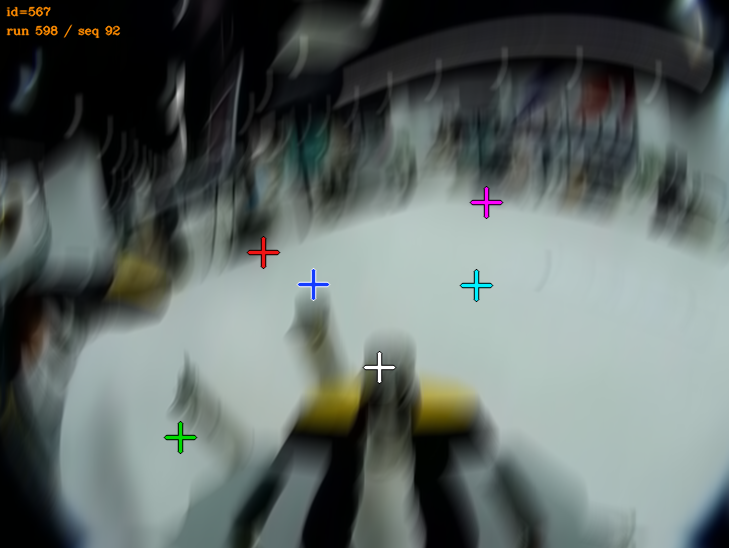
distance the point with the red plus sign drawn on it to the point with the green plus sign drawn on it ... 0.369 meters.
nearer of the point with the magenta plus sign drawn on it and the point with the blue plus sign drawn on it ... The point with the blue plus sign drawn on it.
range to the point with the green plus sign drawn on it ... 0.117 meters.
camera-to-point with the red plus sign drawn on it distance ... 0.448 meters.
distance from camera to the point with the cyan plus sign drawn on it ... 0.250 meters.
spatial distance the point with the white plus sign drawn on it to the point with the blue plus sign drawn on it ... 0.221 meters.
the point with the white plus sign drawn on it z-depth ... 0.094 meters.
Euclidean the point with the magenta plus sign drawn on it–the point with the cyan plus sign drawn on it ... 0.452 meters.
